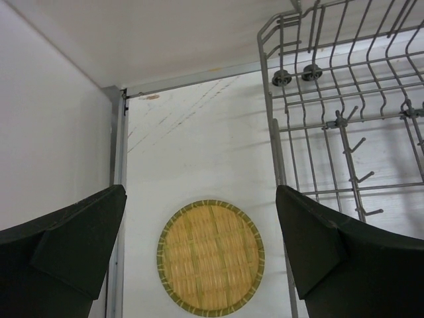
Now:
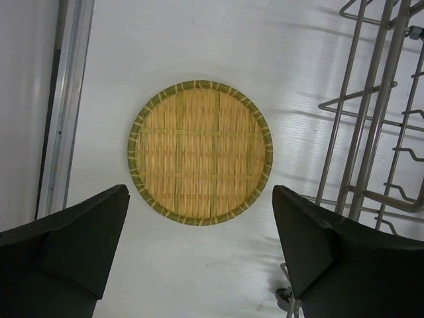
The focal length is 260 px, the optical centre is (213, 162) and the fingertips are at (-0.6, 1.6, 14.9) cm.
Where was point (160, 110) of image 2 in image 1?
[174, 229]
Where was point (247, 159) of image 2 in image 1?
[245, 249]
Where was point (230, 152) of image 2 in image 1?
[231, 247]
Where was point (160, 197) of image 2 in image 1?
[186, 297]
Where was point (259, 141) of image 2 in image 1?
[249, 233]
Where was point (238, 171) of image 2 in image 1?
[241, 261]
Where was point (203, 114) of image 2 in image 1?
[204, 224]
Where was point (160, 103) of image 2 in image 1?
[173, 224]
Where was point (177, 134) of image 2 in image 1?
[189, 243]
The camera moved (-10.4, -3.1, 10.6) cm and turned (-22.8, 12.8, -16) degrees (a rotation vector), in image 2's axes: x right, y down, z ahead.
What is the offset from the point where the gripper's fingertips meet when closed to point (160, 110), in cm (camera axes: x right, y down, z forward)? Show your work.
In image 1: (174, 229)
Lens distortion: small
Corrected for the turn = (174, 229) rotated by (22.8, -12.8, 16) degrees = (109, 103)
Shift in x = 109 − 160 = -51 px
Pixels from centre = 109 − 213 = -104 px
Depth = (focal length × move right − pixels from centre × move ahead) / shift = (260 × (-10.4) − (-104) × 10.6) / (-51) = (-2704 − (-1102.4)) / (-51) = -1601.6 / (-51) = 31.4 cm
Right of the camera = (x − centre x) × depth / focal length = (160 − 213) × 31.4 / 260 = -6.4 cm
Down from the camera = (y − centre y) × depth / focal length = (110 − 162) × 31.4 / 260 = -6.3 cm
From the fingertips = (right, down, depth) − fingertips = (-6.4, -6.3, 31.4) − (-0.6, 1.6, 14.9) = (-5.8, -7.9, 16.5) cm
If I closed now, would that point be between the fingertips? no
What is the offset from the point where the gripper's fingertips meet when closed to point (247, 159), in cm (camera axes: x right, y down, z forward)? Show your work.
In image 1: (245, 249)
Lens distortion: small
Corrected for the turn = (245, 249) rotated by (22.8, -12.8, 16) degrees = (177, 141)
Shift in x = 177 − 247 = -70 px
Pixels from centre = 177 − 213 = -36 px
Depth = (focal length × move right − pixels from centre × move ahead) / shift = (260 × (-10.4) − (-36) × 10.6) / (-70) = (-2704 − (-381.6)) / (-70) = -2322.4 / (-70) = 33.2 cm
Right of the camera = (x − centre x) × depth / focal length = (247 − 213) × 33.2 / 260 = 4.3 cm
Down from the camera = (y − centre y) × depth / focal length = (159 − 162) × 33.2 / 260 = -0.4 cm
From the fingertips = (right, down, depth) − fingertips = (4.3, -0.4, 33.2) − (-0.6, 1.6, 14.9) = (4.9, -2.0, 18.3) cm
If I closed now, would that point be between the fingertips? no
